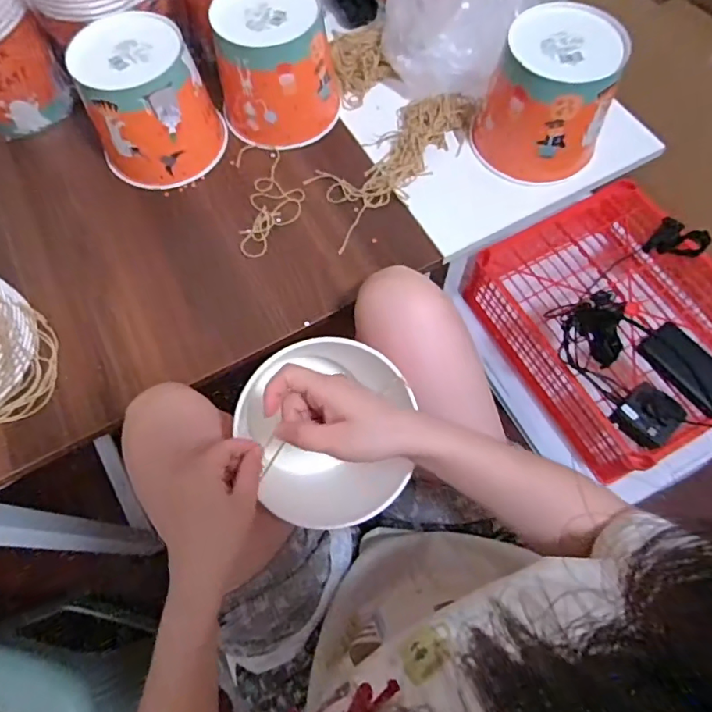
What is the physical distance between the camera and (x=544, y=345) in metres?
0.906

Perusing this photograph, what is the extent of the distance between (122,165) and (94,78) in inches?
4.12

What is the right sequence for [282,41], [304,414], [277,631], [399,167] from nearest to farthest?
[304,414]
[277,631]
[282,41]
[399,167]

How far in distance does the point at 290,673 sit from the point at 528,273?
0.746m

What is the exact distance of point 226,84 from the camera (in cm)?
64.0

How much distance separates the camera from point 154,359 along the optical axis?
56.8cm

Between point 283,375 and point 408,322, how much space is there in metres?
0.156

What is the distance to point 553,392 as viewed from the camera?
37.46 inches

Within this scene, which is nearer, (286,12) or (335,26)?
(286,12)

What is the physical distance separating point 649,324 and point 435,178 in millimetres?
500

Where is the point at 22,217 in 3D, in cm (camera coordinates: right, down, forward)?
(-43.6, -18.1, 65.9)

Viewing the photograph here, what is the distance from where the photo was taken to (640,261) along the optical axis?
103.9 centimetres

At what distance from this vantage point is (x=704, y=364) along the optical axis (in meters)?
0.855

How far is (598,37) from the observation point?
56.7 cm

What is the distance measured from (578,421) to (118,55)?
2.901ft

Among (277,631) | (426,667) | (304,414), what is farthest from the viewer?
(277,631)

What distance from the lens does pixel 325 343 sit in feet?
1.512

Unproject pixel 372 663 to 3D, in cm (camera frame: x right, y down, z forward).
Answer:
(1.2, 21.5, 35.8)

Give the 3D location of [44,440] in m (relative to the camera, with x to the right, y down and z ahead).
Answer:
(-0.329, 0.089, 0.534)

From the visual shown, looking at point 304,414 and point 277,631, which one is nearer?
point 304,414

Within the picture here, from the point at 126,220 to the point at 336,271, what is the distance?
0.283 meters

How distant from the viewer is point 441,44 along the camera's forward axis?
0.677m

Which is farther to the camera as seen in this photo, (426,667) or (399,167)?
(399,167)
